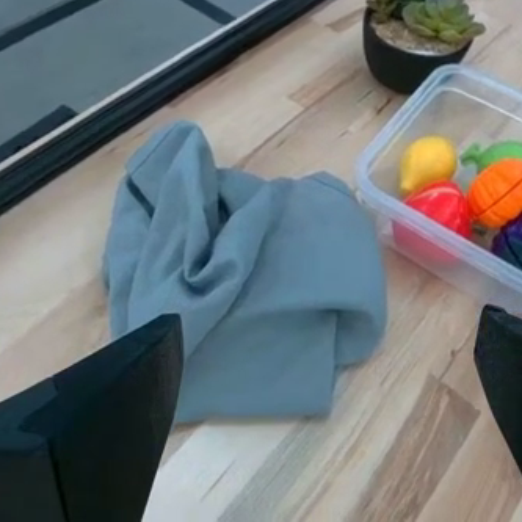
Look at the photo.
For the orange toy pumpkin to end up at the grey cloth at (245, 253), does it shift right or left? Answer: left
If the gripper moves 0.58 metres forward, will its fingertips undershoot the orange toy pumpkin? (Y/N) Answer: N
